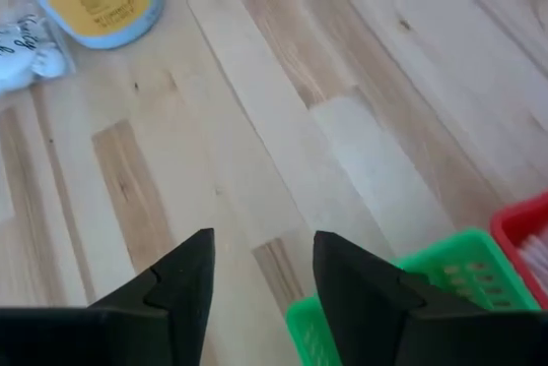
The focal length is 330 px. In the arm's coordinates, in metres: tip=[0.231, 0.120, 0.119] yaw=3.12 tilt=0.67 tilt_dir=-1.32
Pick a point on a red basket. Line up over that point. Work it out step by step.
Red basket: at (520, 220)
Spot straight below the gripper: (285, 262)
Offset right in the image: about 0.123 m
Offset up in the image: about 0.017 m
Image right, in the arm's axes = (cos(yaw), sin(yaw)) = (cos(3.12), sin(3.12)) = (-1.000, 0.022)
Image up, in the arm's axes = (-sin(yaw), cos(yaw)) = (-0.022, -1.000)
Move = offset right * image right + offset up * image up = 0.123 * (-1.000, 0.022) + 0.017 * (-0.022, -1.000) = (-0.123, -0.014) m
New position = tip + move = (0.231, 0.120) + (-0.123, -0.014) = (0.108, 0.106) m
Length of the move = sqrt((-0.123)^2 + (-0.014)^2) = 0.124 m
Lined up already (within 0.02 m)? 0.124 >= 0.02, so no
